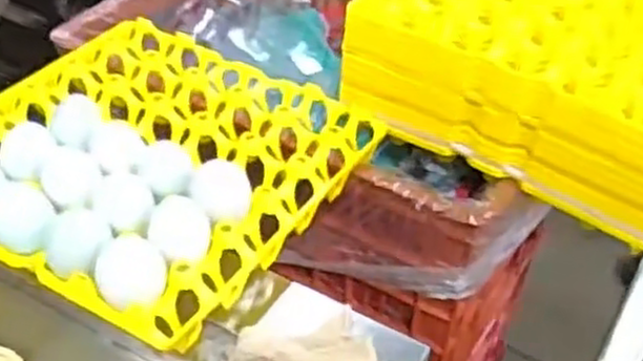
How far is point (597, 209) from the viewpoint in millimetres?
603

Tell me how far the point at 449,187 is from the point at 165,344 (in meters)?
0.33

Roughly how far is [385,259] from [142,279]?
0.832ft

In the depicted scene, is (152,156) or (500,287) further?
(500,287)

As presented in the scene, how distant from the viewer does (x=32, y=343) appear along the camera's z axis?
62.6 centimetres

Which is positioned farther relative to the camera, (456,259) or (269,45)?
(269,45)

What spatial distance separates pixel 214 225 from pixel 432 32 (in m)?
0.24

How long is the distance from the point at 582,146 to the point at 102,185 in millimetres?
356

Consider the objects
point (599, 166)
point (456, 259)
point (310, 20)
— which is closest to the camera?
point (599, 166)

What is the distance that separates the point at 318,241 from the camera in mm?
742

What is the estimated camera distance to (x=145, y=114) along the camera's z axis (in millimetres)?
683

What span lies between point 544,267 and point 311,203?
88.5 cm

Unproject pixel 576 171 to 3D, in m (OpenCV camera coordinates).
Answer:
(0.197, -0.006, 0.602)

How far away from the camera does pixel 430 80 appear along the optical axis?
2.103 ft

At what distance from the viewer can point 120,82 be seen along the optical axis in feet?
2.31

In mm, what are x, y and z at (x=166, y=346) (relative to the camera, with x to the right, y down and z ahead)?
(-98, 106, 493)

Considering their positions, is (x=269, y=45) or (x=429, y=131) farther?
(x=269, y=45)

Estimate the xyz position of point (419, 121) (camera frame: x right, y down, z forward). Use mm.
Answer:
(83, -48, 662)

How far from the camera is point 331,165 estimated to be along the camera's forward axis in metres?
0.64

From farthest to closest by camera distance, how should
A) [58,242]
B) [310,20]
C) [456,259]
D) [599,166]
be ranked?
[310,20], [456,259], [599,166], [58,242]

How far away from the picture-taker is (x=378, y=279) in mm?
706

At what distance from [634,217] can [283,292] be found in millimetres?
272

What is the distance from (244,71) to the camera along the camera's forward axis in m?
0.73
